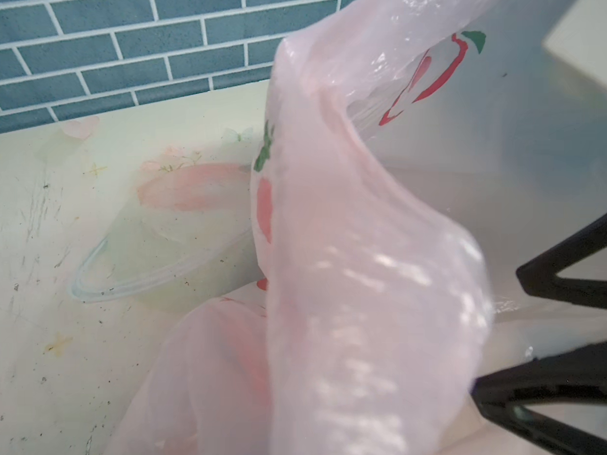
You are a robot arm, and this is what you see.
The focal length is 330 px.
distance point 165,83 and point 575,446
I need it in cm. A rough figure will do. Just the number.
57

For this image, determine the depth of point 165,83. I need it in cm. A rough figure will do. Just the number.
51

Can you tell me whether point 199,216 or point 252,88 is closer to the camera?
point 199,216

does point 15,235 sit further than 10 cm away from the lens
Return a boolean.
True

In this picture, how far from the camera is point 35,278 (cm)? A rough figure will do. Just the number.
31

